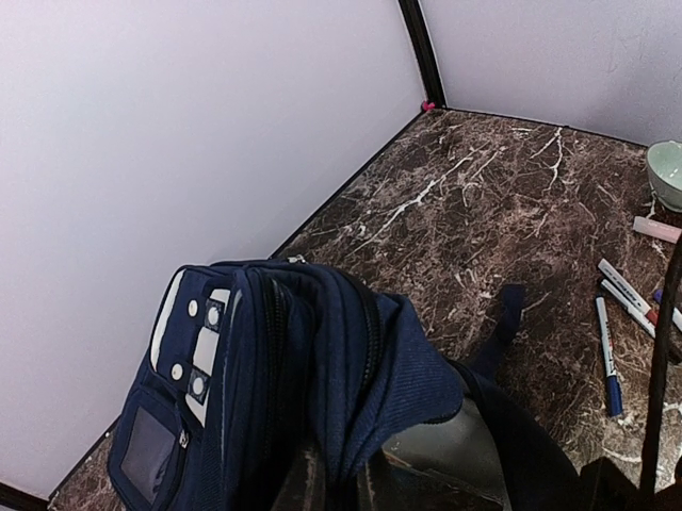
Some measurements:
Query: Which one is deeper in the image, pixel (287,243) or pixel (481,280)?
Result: pixel (287,243)
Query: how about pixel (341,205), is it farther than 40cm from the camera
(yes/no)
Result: Yes.
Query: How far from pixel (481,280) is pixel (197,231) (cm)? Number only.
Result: 40.2
